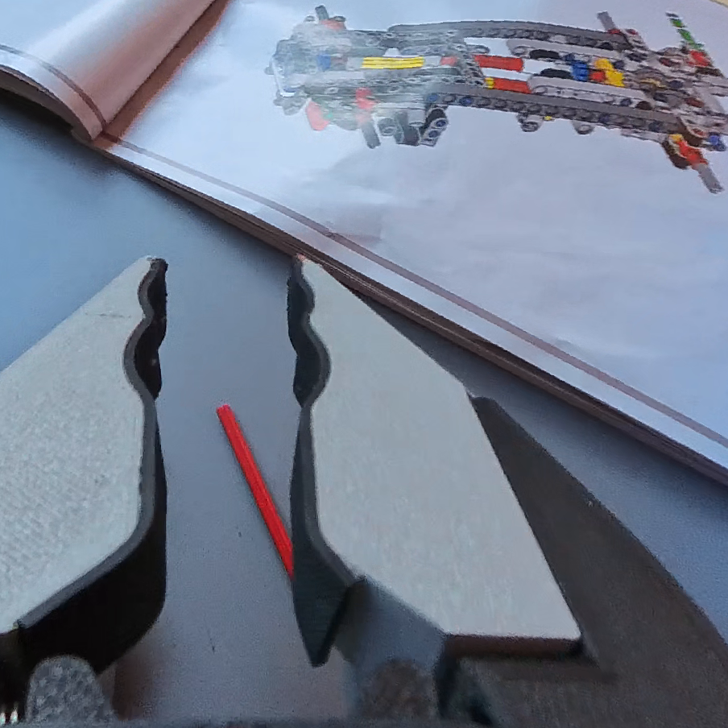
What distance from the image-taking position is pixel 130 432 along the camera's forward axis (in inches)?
3.29

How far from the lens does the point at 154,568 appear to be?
0.236ft

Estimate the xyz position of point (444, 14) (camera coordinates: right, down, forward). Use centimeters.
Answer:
(2.6, -13.1, 24.5)

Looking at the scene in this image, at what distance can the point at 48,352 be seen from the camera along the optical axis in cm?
9.5

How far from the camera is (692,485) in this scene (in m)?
0.203

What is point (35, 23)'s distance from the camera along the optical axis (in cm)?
22.2

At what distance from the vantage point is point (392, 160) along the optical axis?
8.85 inches

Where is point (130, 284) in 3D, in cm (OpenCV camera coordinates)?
(-4.5, -1.5, 11.4)

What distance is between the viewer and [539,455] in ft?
0.304

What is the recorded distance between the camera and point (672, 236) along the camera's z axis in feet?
0.730

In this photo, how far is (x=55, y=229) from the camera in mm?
214
